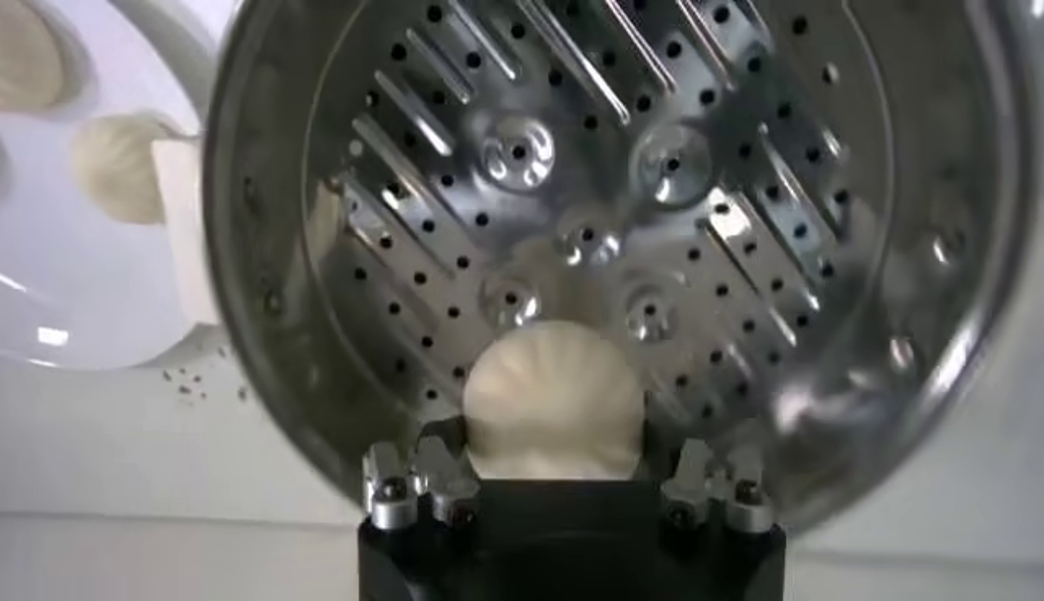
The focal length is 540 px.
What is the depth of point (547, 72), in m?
0.232
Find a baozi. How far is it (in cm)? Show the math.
Position in the image: (555, 404)
Opposite edges: (464, 400), (643, 400)
Span in pixels = 643 − 464 = 179 px
Real span ≈ 7.8 cm
Distance = focal length × real span / span in pixels = 540 × 7.8 / 179 = 23.5 cm
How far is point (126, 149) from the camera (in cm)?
38.1
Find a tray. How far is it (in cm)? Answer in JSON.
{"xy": [653, 196], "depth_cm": 25.0}
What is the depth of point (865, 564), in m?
0.514
